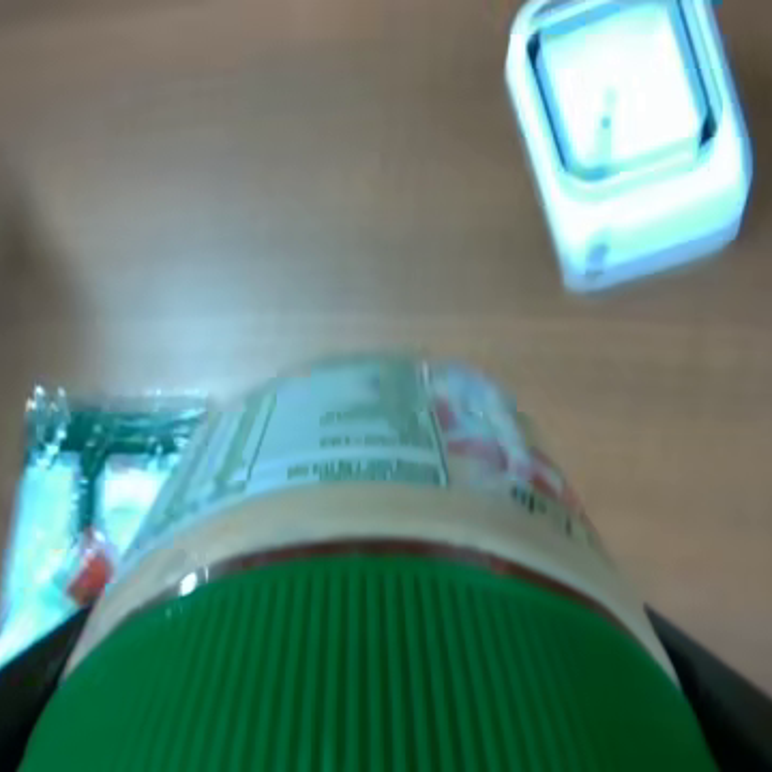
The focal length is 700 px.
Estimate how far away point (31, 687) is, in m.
0.069
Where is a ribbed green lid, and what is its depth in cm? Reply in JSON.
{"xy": [359, 655], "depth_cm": 5.7}
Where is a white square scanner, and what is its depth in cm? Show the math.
Position in the image: (629, 134)
Endpoints: (528, 155), (734, 96)
Apparent size = sqrt((734 - 528)^2 + (155 - 96)^2) = 214 px
Actual size: about 9.3 cm
Distance = focal length * actual size / apparent size = 700 * 9.3 / 214 = 30.4 cm
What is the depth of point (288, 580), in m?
0.065
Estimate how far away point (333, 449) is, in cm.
8.1
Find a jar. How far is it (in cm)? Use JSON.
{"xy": [363, 440], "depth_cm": 8.3}
